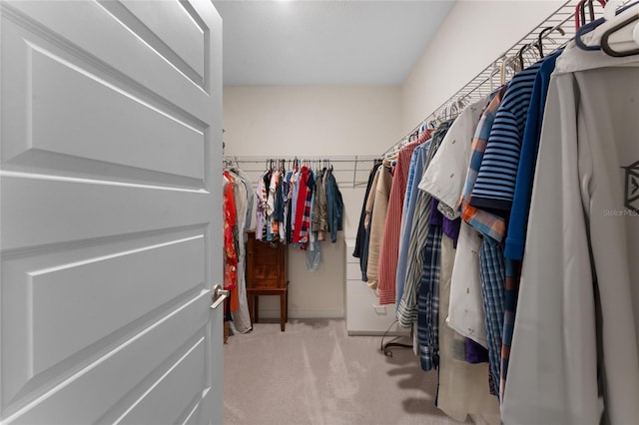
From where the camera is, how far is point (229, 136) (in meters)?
3.05

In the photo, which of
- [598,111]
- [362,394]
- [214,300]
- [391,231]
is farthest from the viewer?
[362,394]

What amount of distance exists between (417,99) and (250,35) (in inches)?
59.7

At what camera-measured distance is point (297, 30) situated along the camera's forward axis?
6.87 feet

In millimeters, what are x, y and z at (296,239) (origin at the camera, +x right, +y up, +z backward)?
(-221, -258, -2633)

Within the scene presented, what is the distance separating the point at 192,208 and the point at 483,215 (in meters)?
0.82

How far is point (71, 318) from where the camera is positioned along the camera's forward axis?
1.54ft

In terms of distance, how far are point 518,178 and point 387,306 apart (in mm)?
2072

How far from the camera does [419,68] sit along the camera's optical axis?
8.14 ft

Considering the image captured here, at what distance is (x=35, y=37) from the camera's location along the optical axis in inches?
16.7

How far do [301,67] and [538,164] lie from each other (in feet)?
8.14

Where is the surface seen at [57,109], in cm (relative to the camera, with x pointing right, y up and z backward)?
(-42, 17, -45)

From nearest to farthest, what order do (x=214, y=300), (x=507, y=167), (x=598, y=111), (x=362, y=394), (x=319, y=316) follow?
1. (x=598, y=111)
2. (x=507, y=167)
3. (x=214, y=300)
4. (x=362, y=394)
5. (x=319, y=316)

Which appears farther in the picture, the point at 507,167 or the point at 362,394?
the point at 362,394

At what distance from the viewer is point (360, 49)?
7.68 feet

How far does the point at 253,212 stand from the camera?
278 cm

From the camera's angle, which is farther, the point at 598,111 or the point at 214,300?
the point at 214,300

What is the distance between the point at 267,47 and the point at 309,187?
1235mm

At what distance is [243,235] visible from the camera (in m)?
2.67

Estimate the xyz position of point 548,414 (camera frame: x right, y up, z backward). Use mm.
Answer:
(467, -412, -570)

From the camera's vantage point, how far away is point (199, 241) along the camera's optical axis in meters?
0.89

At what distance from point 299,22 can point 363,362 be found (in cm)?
255

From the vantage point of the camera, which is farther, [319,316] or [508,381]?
[319,316]
